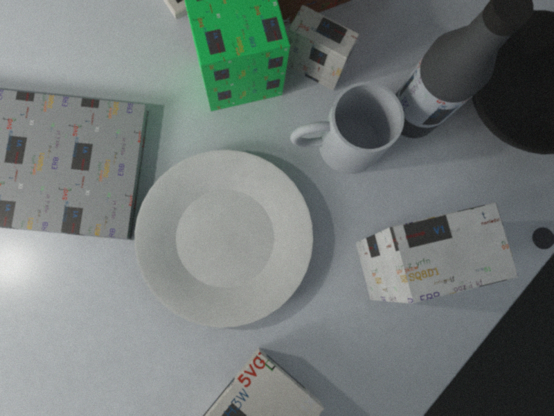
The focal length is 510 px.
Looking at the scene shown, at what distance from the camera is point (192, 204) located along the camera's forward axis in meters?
0.565

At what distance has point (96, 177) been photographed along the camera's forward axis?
547 mm

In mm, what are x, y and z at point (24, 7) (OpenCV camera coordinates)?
(-291, -230, 594)

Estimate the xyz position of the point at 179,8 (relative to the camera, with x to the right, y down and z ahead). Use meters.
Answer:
(-0.111, -0.228, 0.589)

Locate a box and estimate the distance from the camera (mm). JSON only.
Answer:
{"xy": [437, 256], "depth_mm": 423}

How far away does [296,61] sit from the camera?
0.574 meters

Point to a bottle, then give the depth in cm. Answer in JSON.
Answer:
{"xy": [458, 66], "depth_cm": 43.4}

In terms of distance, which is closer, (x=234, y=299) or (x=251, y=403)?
(x=251, y=403)

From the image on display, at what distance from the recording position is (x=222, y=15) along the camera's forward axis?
1.549 feet

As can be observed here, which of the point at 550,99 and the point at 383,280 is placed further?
the point at 550,99

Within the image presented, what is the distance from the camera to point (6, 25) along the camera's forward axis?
59.0 centimetres

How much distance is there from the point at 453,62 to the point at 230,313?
1.055 ft

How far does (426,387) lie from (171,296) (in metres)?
0.288

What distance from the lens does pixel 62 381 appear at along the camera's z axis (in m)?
0.533

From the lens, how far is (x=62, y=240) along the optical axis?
21.87 inches

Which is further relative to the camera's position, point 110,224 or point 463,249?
point 110,224

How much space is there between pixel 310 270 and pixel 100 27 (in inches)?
14.50

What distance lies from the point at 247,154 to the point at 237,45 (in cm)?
12.8

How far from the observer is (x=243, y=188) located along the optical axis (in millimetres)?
568

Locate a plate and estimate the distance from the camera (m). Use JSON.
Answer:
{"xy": [224, 238], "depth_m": 0.560}
